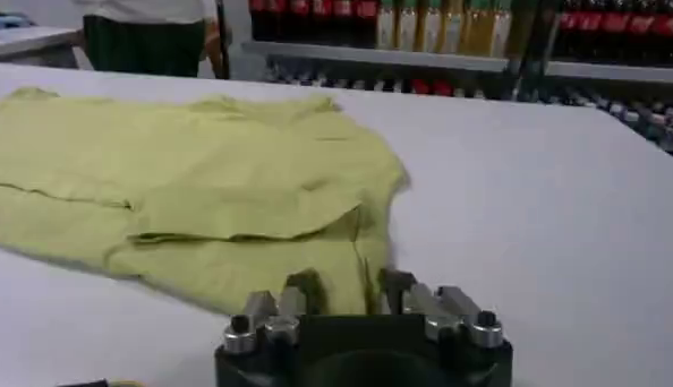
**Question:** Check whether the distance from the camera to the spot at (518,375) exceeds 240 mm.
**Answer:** No

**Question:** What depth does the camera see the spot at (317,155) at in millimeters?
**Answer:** 391 mm or so.

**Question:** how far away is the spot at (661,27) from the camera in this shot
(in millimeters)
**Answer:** Its depth is about 1102 mm.

